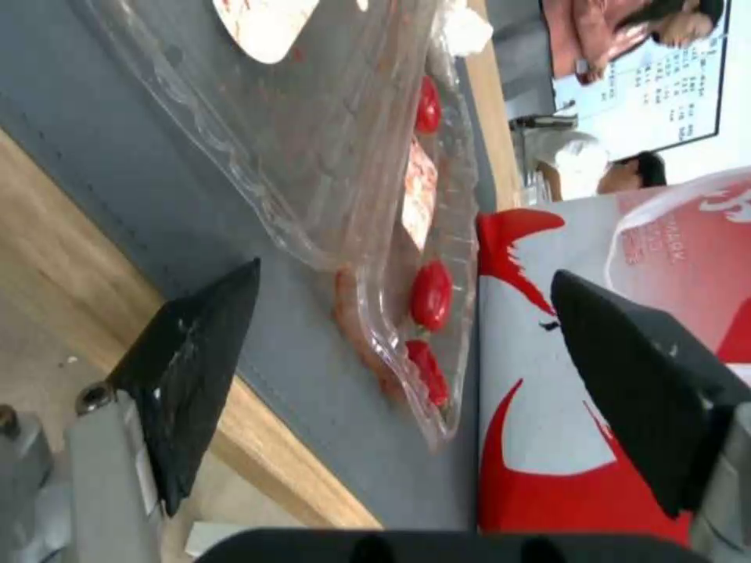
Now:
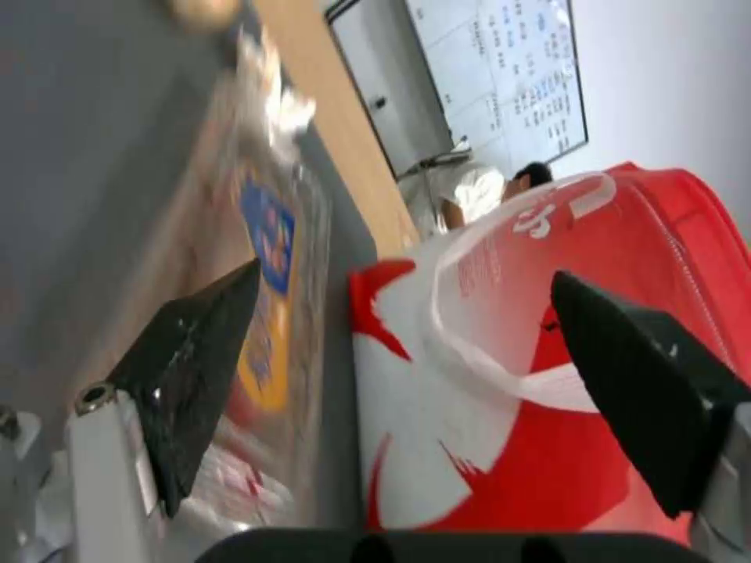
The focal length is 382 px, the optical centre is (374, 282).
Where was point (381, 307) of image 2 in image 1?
[519, 255]
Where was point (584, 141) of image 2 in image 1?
[713, 133]
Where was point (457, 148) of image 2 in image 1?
[560, 112]
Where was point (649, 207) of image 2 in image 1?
out of view
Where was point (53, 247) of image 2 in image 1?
[315, 115]
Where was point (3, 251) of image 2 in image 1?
[290, 109]
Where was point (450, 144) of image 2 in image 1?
[553, 106]
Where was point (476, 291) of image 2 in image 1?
[647, 262]
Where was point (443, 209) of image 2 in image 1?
[537, 175]
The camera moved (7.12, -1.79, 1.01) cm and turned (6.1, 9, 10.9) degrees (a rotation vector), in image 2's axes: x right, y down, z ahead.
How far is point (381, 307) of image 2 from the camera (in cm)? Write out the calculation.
Match in image 1: (519, 255)
Lens distortion: small
Without the rotation = (519, 255) rotated by (-6.1, -9, -10.9) degrees = (450, 276)
Disparity in x = 450 - 381 = 69 px
Pixels from centre = 450 - 374 = 76 px
Depth = (focal length * move right - pixels from centre * move ahead) / disparity = (382 * 7.12 - 76 * 1.01) / 69 = (2719.84 - 76.76) / 69 = 2643.08 / 69 = 38.3 cm
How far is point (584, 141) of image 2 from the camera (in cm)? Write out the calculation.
Match in image 1: (713, 133)
Lens distortion: small, but non-square pixels can throw off triangulation
Estimated depth ~ 298.3 cm
